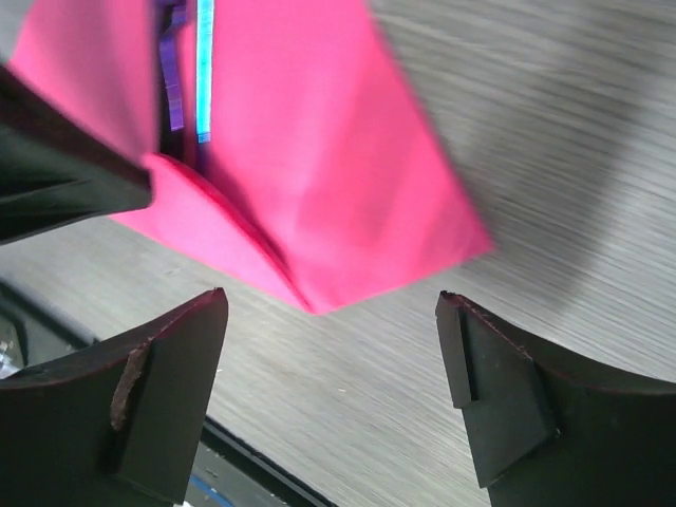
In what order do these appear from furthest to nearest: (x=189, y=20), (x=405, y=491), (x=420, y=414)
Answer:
(x=405, y=491) > (x=420, y=414) > (x=189, y=20)

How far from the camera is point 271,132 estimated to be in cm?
17.5

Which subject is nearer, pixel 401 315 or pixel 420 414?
pixel 401 315

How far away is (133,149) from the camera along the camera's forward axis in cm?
21.8

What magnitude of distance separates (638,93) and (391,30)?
0.251 feet

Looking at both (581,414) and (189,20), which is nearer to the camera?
(581,414)

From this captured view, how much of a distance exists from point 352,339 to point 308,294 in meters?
0.032

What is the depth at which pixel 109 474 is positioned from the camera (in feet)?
0.254

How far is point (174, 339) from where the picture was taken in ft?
0.345

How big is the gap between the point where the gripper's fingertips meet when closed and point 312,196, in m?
0.052

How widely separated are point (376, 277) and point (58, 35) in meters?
0.201

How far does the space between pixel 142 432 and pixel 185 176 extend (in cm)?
12.5

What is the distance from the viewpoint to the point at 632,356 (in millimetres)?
147

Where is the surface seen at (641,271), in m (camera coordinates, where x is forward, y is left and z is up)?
(0.134, -0.099, -0.006)

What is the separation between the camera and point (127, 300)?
289 mm

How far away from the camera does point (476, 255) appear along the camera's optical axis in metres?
0.157

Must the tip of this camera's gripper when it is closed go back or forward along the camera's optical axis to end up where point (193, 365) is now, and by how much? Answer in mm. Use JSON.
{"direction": "back", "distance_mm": 30}

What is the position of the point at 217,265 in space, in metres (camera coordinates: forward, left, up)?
(0.216, 0.064, -0.007)

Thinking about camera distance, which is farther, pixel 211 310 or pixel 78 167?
pixel 78 167

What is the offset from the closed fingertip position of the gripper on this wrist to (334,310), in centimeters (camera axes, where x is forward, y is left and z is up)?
(5.3, 0.0, -1.0)

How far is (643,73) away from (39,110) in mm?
210

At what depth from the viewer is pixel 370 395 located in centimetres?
21.7

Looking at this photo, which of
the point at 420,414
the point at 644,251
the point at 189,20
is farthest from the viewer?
the point at 420,414

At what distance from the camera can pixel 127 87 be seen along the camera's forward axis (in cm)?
20.2

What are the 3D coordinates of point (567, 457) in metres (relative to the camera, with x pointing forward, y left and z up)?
(0.069, -0.038, -0.035)

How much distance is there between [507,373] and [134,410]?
0.081 m

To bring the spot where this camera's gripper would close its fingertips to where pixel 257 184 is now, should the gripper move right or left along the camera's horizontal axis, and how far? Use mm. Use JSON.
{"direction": "left", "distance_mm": 35}
